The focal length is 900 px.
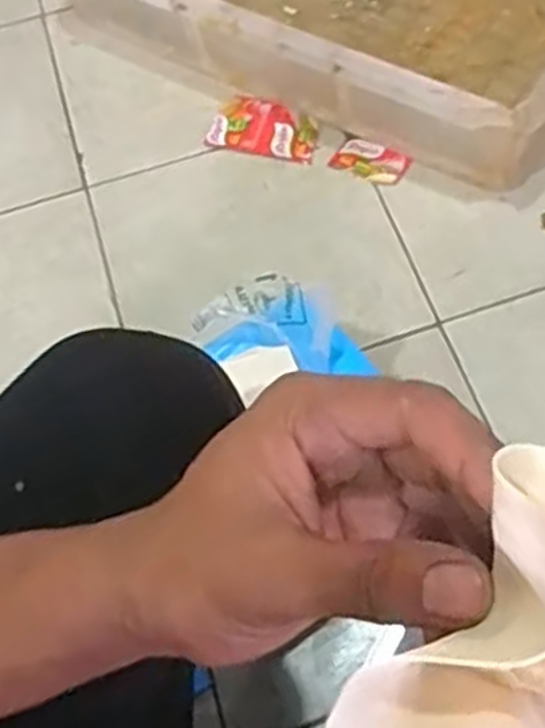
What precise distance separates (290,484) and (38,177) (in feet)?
2.80

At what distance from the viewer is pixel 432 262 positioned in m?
0.92

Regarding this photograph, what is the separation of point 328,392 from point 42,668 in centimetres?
14.0

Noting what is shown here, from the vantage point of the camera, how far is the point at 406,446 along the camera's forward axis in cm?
26.2

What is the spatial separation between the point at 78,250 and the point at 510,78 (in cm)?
53.2

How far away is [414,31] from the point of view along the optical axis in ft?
3.53

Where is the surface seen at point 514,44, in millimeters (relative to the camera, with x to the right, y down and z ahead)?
(293, -386, 1048)

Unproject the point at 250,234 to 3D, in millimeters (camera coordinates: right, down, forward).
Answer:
(-23, -143, 982)

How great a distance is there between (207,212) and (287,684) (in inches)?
19.71

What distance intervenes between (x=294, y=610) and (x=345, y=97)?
83.8 centimetres

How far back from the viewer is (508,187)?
956mm

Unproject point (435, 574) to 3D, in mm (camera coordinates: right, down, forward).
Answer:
(42, 53, 230)

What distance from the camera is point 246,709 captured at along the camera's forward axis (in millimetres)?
741

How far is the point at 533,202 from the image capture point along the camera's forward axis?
3.115 feet

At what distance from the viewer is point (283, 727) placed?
735 millimetres

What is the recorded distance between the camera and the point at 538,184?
95.7 cm

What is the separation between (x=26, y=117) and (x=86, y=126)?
7.8 cm

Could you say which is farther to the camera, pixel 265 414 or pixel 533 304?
pixel 533 304

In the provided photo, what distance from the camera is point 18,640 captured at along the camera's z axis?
30.9 cm
